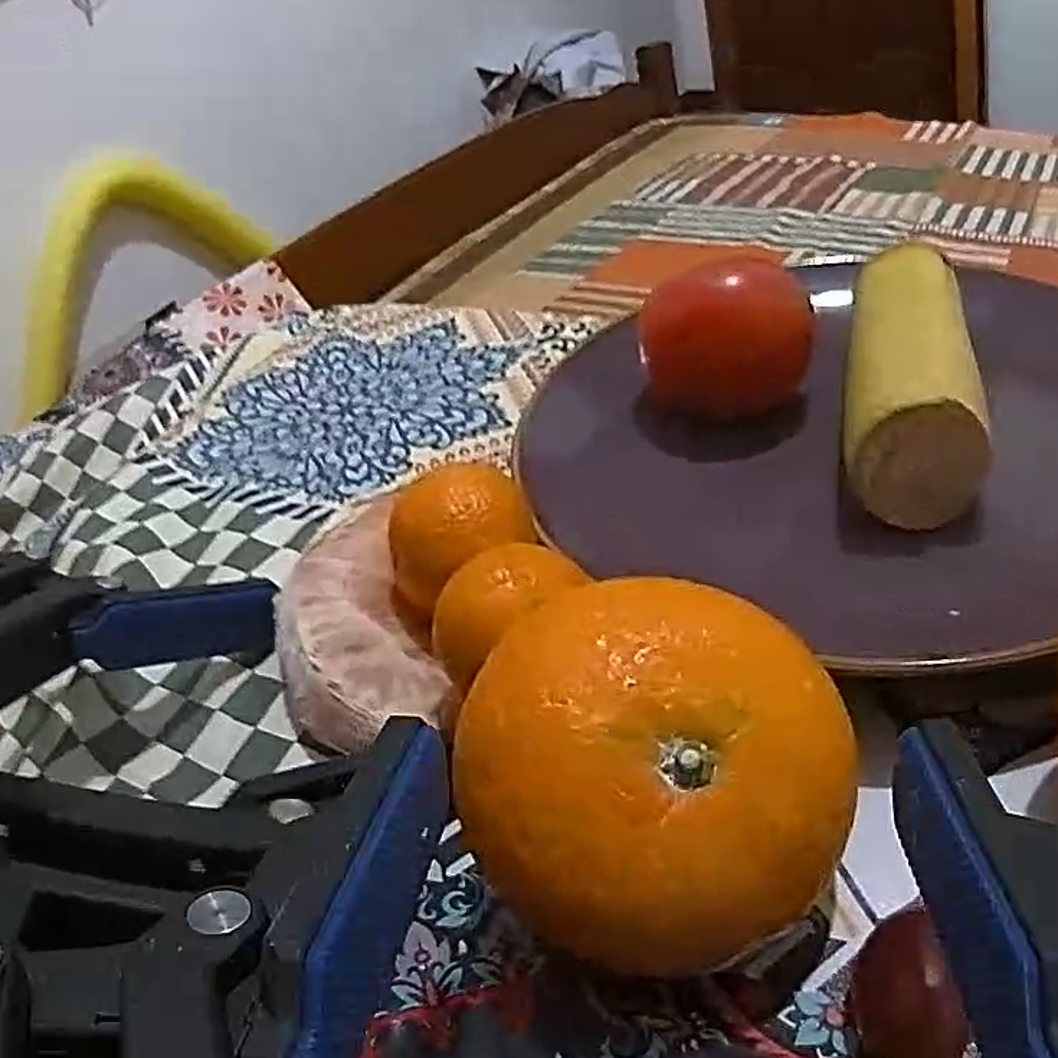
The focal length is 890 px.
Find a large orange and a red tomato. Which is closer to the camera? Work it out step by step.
Large orange: at (654, 778), depth ~ 11.4 cm
Red tomato: at (726, 330), depth ~ 23.1 cm
Depths: 11.4 < 23.1
Answer: large orange
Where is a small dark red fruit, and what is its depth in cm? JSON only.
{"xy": [909, 1018], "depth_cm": 11.2}
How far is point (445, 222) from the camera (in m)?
0.938
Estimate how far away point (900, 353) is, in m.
0.208
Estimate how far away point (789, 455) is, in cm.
24.0
